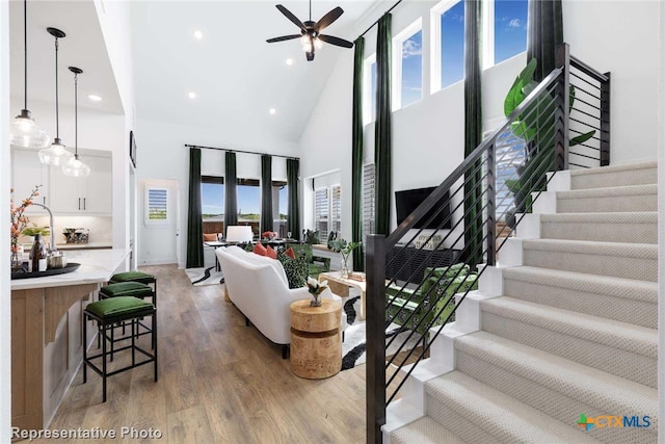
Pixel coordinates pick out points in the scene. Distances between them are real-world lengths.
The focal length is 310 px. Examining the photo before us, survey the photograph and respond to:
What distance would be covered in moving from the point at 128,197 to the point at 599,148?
19.9ft

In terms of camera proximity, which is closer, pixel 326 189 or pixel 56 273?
pixel 56 273

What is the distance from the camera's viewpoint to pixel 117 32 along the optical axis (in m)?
3.40

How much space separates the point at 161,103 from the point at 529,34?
24.5 feet

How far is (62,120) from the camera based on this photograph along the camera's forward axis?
4.02 m

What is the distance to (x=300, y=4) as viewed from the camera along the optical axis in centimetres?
589

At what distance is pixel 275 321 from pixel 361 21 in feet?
21.8

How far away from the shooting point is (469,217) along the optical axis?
441cm

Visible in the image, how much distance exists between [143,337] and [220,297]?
5.77ft

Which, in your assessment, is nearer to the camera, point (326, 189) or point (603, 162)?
point (603, 162)

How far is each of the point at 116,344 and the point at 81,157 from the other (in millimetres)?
3151

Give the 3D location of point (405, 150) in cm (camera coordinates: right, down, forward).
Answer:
(134, -131, 574)

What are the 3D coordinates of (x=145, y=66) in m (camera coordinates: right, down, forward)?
(-3.97, -3.31, 6.67)

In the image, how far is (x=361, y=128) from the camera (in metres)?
6.80

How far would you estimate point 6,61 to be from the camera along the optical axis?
1.94 feet

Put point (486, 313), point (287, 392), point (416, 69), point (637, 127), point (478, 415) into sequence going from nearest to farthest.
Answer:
point (478, 415) → point (486, 313) → point (287, 392) → point (637, 127) → point (416, 69)

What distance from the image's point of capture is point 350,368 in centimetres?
277

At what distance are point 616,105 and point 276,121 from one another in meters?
7.41

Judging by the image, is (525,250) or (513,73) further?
(513,73)

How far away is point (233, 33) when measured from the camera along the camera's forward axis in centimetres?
641

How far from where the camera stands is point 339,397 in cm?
232

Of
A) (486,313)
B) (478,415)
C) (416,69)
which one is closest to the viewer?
(478,415)

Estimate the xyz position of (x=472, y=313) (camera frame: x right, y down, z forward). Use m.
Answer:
(0.89, 0.58, 2.00)
